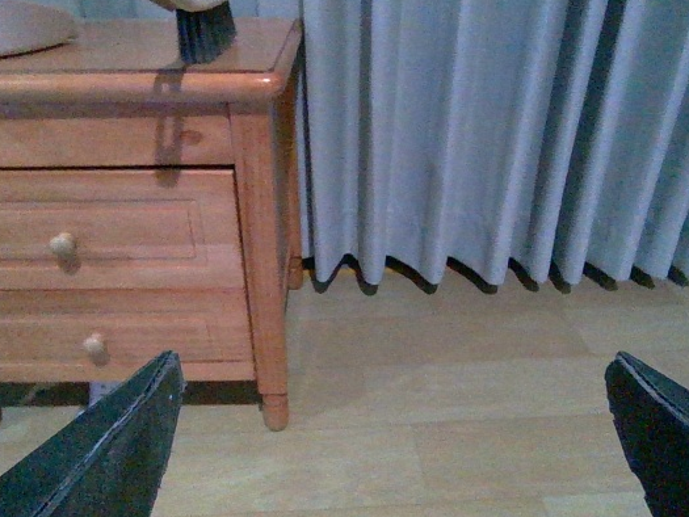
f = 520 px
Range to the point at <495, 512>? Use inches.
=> around 26.2 in
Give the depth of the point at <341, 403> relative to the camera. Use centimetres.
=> around 82.7 cm
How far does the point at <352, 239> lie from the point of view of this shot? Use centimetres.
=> around 101.1 cm
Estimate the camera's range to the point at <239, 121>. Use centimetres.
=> around 51.8 cm
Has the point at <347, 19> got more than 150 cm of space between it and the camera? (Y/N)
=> N
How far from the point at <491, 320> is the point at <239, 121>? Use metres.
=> around 0.671 m
